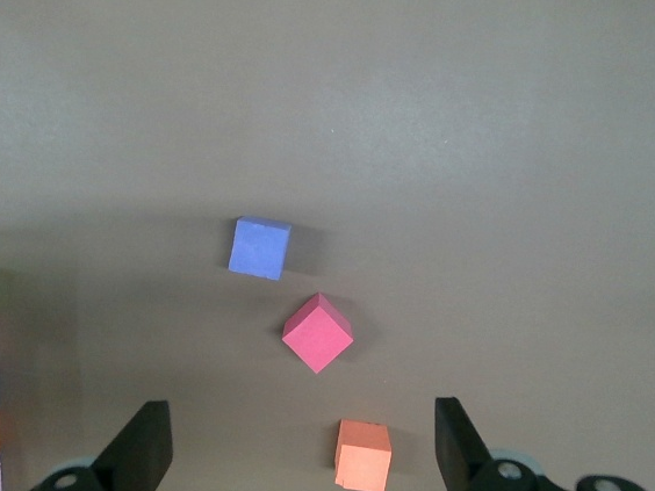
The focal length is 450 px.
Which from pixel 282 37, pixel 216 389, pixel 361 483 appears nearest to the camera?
pixel 282 37

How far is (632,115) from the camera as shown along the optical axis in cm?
52.9

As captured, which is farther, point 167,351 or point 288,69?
point 167,351

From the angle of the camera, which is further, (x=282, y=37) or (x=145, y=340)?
(x=145, y=340)

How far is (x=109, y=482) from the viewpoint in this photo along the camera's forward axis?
113 mm

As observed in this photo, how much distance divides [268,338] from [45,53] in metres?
0.429

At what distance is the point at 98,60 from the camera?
1.710 ft

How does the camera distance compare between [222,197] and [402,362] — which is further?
[402,362]

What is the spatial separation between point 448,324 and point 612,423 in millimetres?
270

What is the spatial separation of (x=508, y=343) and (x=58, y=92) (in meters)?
0.634

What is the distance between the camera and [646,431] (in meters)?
0.602

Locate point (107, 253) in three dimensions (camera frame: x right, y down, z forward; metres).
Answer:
(-0.274, 0.010, 0.561)

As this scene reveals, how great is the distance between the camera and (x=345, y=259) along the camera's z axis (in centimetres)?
56.2

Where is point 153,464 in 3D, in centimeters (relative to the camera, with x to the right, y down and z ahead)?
(-5.3, 6.7, 13.7)

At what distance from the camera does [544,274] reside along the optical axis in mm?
564

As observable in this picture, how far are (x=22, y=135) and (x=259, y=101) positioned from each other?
287 mm

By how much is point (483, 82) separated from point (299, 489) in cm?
58.1

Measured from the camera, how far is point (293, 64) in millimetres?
522

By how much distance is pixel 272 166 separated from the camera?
0.542 meters

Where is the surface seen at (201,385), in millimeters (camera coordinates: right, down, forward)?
(-165, 184, 592)

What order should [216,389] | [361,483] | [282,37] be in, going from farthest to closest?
[216,389] → [361,483] → [282,37]

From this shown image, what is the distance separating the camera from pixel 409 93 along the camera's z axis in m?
0.527

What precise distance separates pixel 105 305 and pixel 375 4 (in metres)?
0.494
